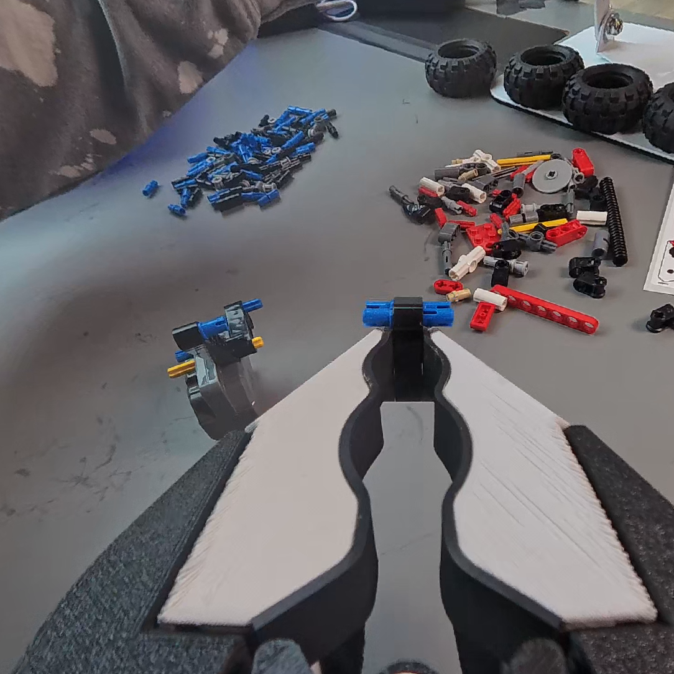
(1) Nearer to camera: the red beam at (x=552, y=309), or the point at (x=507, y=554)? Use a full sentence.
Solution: Depth-wise, of the red beam at (x=552, y=309) and the point at (x=507, y=554), the nearer is the point at (x=507, y=554).
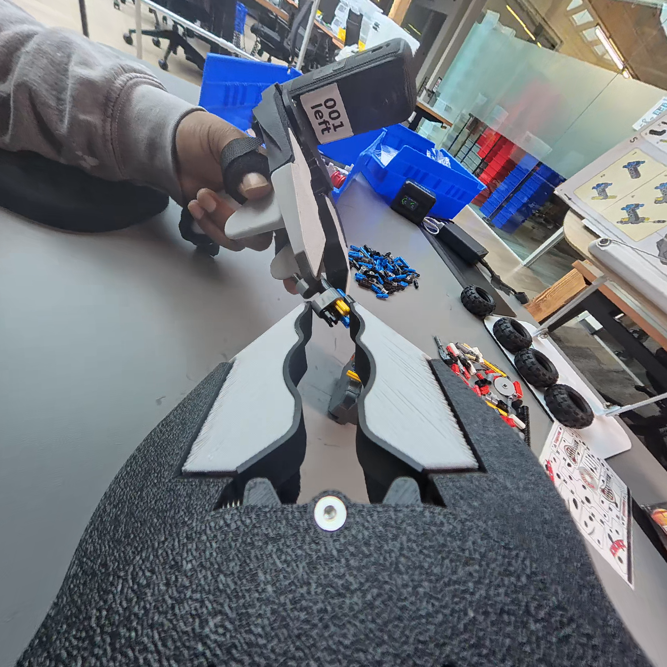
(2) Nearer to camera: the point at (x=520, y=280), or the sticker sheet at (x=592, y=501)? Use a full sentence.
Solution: Depth-wise, of the point at (x=520, y=280) and the sticker sheet at (x=592, y=501), the nearer is the sticker sheet at (x=592, y=501).
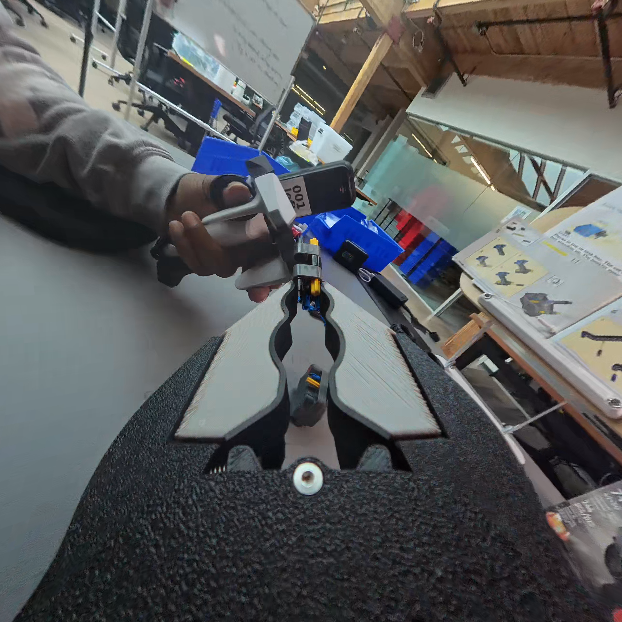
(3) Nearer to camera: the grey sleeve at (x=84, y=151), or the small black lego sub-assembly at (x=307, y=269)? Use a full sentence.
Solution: Depth-wise, of the grey sleeve at (x=84, y=151) and the small black lego sub-assembly at (x=307, y=269), the nearer is the small black lego sub-assembly.
